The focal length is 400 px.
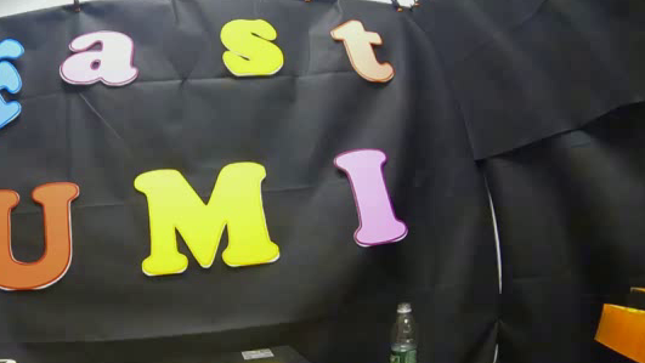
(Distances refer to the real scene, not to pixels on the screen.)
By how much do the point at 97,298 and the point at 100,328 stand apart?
0.09m

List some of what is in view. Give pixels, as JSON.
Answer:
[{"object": "plastic water bottle", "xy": [402, 346]}]

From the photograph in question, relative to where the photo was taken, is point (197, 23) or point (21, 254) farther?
point (197, 23)

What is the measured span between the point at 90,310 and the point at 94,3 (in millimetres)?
1098

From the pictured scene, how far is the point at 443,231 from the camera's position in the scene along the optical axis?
111.8cm

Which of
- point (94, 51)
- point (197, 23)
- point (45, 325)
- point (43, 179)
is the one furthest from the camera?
point (197, 23)

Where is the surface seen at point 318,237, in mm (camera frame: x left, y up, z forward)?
(7, -160, 994)

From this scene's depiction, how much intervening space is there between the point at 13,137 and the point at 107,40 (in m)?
0.44

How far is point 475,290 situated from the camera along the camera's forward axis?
1.08 meters

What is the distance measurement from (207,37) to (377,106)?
0.57 meters

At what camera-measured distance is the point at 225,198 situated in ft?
3.18

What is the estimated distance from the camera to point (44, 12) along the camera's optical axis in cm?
92.6

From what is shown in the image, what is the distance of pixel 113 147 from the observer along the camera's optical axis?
0.89 metres

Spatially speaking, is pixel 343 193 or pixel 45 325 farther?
pixel 343 193

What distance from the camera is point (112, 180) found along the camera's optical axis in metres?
0.87

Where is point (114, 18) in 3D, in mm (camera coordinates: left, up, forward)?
(581, 623, 1016)

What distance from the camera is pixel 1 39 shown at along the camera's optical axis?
2.749 feet

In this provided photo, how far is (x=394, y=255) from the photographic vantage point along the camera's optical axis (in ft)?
3.45
